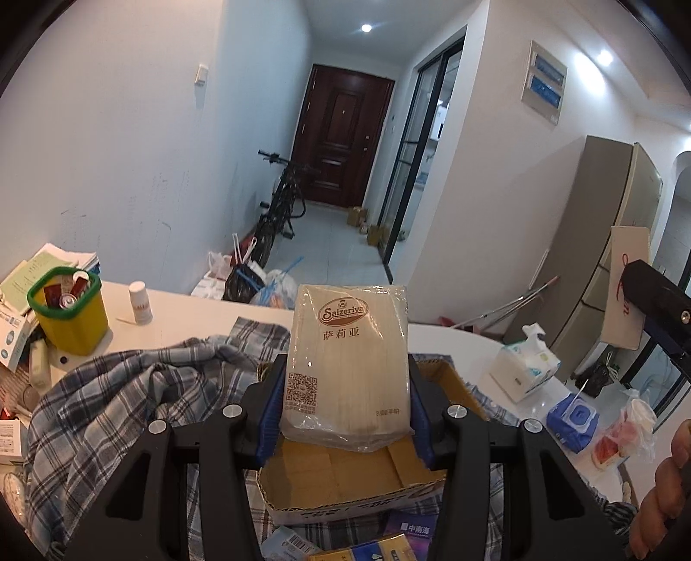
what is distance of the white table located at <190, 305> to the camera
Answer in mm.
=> approximately 395 mm
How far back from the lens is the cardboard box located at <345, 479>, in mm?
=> approximately 221 mm
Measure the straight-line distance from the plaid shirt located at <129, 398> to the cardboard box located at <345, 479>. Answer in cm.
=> approximately 24.2 cm
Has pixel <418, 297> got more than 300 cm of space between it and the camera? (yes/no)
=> no
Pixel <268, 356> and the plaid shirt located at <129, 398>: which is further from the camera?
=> pixel <268, 356>
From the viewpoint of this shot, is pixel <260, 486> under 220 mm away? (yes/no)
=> yes
